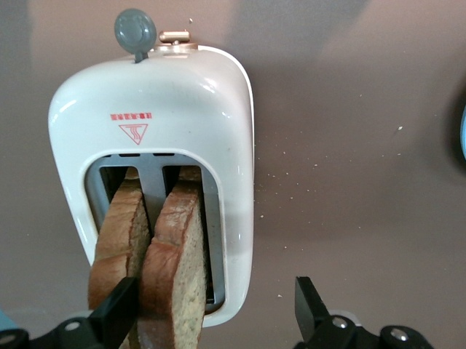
**Question:** Quick one: left or right to back the gripper off from the bread slice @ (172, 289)?
(A) left (B) right
**Answer:** (B)

**Question:** Does the straight-line distance between the gripper's fingertips and the white toaster exceed 6 centimeters?
(A) No (B) Yes
**Answer:** (B)

